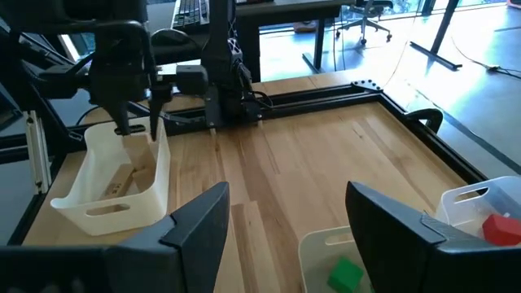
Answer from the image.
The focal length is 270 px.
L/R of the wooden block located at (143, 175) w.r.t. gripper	left
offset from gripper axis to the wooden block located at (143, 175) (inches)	left: 8.9 and down: 6.1
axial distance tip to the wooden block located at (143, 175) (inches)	12.6
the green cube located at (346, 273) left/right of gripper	right
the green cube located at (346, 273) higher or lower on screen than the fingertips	lower
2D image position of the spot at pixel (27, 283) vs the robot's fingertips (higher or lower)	lower
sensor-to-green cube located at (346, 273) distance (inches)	12.4
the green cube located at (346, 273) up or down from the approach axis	down
